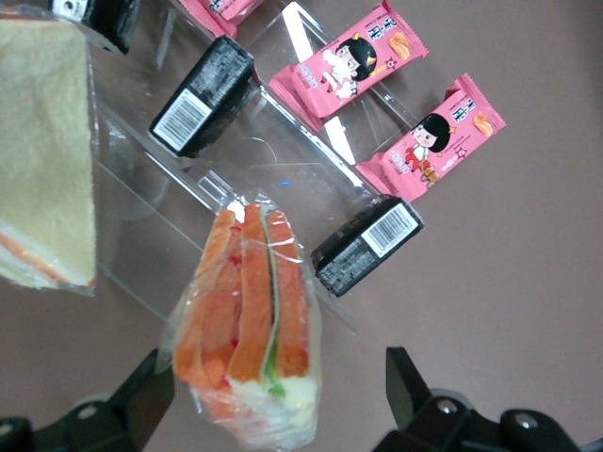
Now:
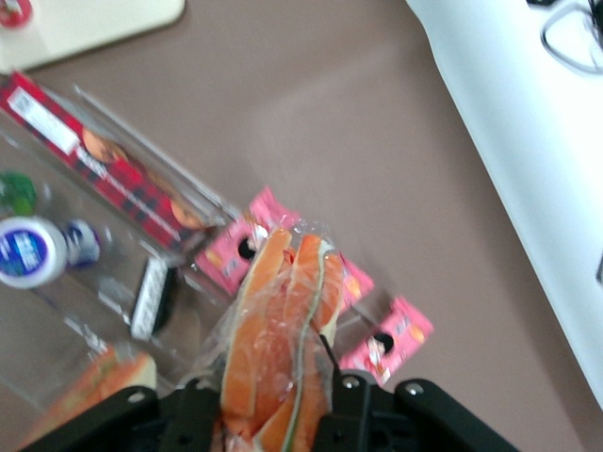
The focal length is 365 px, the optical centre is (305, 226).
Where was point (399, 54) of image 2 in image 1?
out of view
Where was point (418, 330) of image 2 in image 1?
[486, 122]
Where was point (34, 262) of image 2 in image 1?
out of view
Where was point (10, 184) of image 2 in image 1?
out of view
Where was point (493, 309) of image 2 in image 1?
[575, 133]
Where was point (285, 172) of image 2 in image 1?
out of view
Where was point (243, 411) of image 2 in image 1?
moved
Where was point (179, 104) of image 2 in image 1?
out of view
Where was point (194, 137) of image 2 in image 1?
out of view
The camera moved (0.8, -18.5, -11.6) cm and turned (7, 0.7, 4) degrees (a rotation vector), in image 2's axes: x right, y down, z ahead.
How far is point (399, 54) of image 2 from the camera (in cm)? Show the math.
Match in image 1: out of view, so can't triangulate
Depth ≈ 49.3 cm
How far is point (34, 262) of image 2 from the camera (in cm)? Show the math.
Match in image 1: out of view, so can't triangulate
Depth ≈ 29.7 cm
